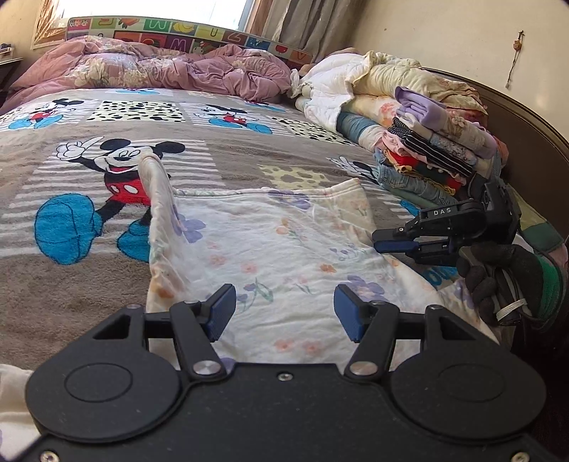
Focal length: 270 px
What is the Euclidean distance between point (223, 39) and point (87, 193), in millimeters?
That's roughly 1568 millimeters.

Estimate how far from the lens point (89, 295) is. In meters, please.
The depth is 0.148 meters.

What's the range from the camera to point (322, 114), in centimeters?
106.0 centimeters or so.

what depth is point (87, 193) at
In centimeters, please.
Point (87, 193) sits about 24.7 centimeters away.

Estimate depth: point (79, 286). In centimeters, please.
I'd estimate 15.0 centimeters.

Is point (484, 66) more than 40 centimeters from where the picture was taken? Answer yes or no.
yes

